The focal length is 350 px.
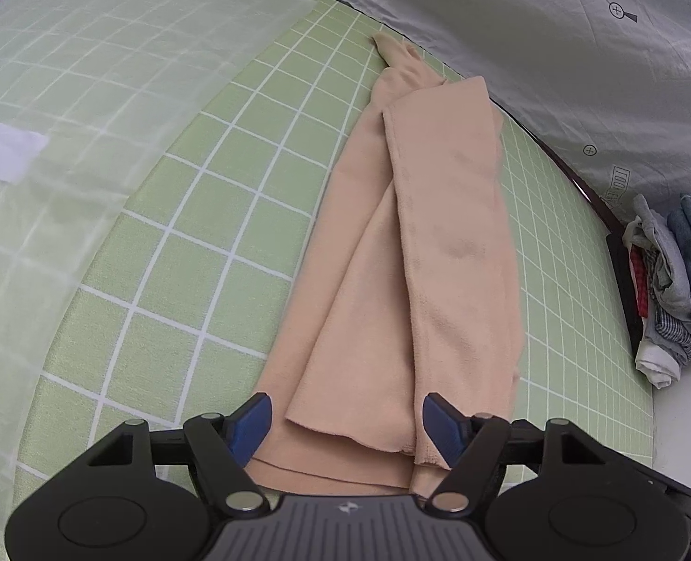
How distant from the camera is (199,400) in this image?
0.143 meters

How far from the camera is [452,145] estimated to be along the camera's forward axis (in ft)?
0.907

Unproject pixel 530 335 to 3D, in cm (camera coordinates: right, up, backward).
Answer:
(17.4, -4.8, -29.3)

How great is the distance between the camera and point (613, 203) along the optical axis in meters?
0.582

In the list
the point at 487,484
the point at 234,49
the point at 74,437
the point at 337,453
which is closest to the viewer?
the point at 487,484

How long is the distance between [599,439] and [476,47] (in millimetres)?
597

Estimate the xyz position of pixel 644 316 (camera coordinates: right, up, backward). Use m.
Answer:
(0.545, -0.046, -0.460)

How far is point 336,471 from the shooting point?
0.503ft

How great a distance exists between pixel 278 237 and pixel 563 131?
587 millimetres

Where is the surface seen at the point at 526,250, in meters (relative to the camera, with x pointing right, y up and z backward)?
(0.197, 0.037, -0.347)

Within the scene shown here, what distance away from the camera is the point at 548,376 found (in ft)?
0.953

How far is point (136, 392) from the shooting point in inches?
5.09

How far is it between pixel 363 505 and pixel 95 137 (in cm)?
22.5

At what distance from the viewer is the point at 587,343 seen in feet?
1.216

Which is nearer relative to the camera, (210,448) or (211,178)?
(210,448)

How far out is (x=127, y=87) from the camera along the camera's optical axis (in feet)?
0.586

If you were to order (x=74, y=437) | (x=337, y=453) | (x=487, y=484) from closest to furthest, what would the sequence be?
1. (x=487, y=484)
2. (x=74, y=437)
3. (x=337, y=453)

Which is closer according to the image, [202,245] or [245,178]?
[202,245]

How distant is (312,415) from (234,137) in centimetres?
17.5

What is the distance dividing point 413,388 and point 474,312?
0.075 m

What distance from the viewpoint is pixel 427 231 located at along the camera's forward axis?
227mm

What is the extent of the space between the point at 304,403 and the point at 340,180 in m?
0.143

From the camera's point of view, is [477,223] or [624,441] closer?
[477,223]
